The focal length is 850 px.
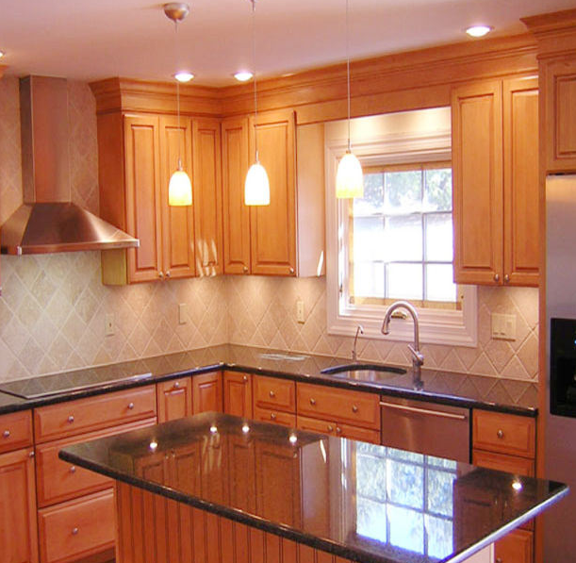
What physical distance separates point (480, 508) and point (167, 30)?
89.5 inches

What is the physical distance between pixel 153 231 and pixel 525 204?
2104mm

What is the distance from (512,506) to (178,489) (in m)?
0.97

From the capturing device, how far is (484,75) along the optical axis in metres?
4.00

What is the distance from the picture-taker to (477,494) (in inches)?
97.3

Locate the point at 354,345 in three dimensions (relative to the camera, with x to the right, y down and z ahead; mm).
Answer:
(389, 373, 4945)

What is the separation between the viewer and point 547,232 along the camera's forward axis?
137 inches

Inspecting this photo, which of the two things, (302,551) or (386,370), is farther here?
(386,370)

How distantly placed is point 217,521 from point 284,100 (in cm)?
288

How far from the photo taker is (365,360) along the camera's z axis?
4.90 m

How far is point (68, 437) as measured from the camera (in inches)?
166

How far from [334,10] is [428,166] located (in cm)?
154

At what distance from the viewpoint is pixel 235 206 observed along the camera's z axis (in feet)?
17.1

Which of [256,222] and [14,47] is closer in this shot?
[14,47]

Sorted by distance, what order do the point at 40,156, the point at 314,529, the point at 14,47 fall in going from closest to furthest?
the point at 314,529
the point at 14,47
the point at 40,156

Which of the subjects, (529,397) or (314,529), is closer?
(314,529)

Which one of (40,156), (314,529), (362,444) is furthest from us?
(40,156)

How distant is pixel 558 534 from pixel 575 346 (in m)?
0.79

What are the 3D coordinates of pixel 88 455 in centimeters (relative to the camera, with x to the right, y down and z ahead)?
(-69, 60, 292)

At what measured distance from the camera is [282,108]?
4.92 metres

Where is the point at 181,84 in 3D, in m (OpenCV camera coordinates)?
(-0.62, -1.15, 4.97)

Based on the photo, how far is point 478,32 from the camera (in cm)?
374

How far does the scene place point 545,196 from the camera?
138 inches
